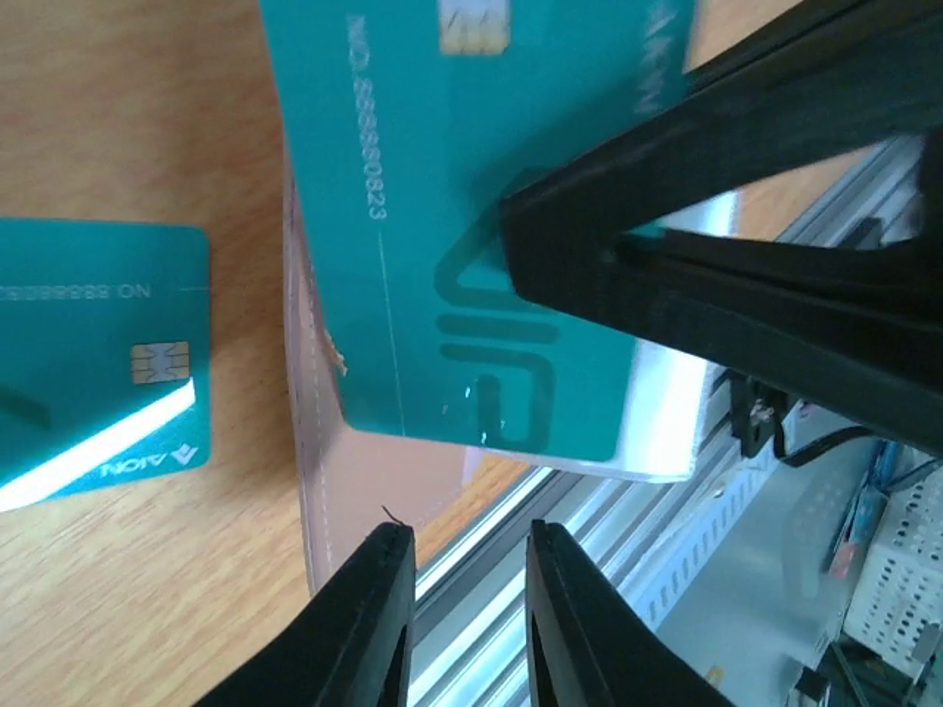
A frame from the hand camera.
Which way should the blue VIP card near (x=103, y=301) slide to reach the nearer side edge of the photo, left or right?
left
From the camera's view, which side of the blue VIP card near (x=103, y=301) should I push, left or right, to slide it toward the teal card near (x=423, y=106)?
left
